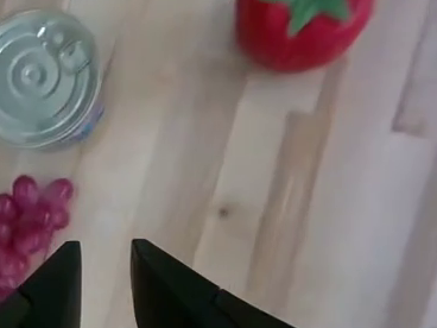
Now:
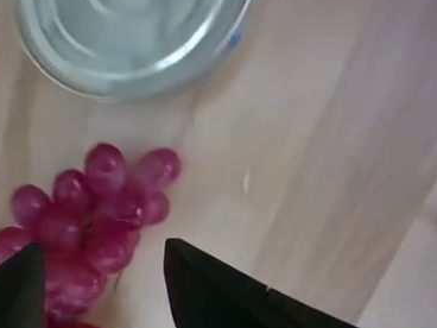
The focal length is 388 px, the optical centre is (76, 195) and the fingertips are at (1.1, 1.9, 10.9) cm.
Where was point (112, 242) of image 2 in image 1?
[31, 237]
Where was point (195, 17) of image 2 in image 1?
[73, 98]
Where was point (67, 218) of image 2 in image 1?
[2, 225]
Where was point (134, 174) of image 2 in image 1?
[44, 195]
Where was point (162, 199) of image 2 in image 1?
[63, 210]
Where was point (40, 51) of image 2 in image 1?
out of view
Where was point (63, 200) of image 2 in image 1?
out of view
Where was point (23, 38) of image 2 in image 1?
out of view
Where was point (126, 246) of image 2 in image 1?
[40, 239]
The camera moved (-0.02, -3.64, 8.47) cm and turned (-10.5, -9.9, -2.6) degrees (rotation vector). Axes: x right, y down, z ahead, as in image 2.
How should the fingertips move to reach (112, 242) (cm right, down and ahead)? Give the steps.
Same point in image 1: (31, 237)
Lens distortion: small
Corrected for the turn = (31, 237) rotated by (10.5, 9.9, 2.6) degrees = (98, 165)
Disparity in y = 165 - 242 = -77 px
Pixels from centre = 165 - 195 = -30 px
Depth = (focal length * move down - pixels from centre * move ahead) / disparity = (388 * (-3.64) - (-30) * 8.47) / (-77) = (-1412.32 - (-254.1)) / (-77) = -1158.22 / (-77) = 15.0 cm
Right of the camera = (x - centre x) * depth / focal length = (112 - 76) * 15.0 / 388 = 1.4 cm
Down from the camera = (y - centre y) * depth / focal length = (242 - 195) * 15.0 / 388 = 1.8 cm
Offset = (right, down, depth) - fingertips = (1.4, 1.8, 15.0) - (1.1, 1.9, 10.9) = (0.3, -0.1, 4.1) cm
Between the fingers? no
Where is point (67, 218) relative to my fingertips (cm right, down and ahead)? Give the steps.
Same point in image 1: (2, 225)
Lens distortion: small
Corrected for the turn = (2, 225) rotated by (10.5, 9.9, 2.6) degrees = (70, 152)
Disparity in y = 152 - 218 = -66 px
Pixels from centre = 152 - 195 = -43 px
Depth = (focal length * move down - pixels from centre * move ahead) / disparity = (388 * (-3.64) - (-43) * 8.47) / (-66) = (-1412.32 - (-364.21)) / (-66) = -1048.11 / (-66) = 15.9 cm
Right of the camera = (x - centre x) * depth / focal length = (67 - 76) * 15.9 / 388 = -0.4 cm
Down from the camera = (y - centre y) * depth / focal length = (218 - 195) * 15.9 / 388 = 0.9 cm
Offset = (right, down, depth) - fingertips = (-0.4, 0.9, 15.9) - (1.1, 1.9, 10.9) = (-1.5, -1.0, 5.0) cm
Between the fingers? no
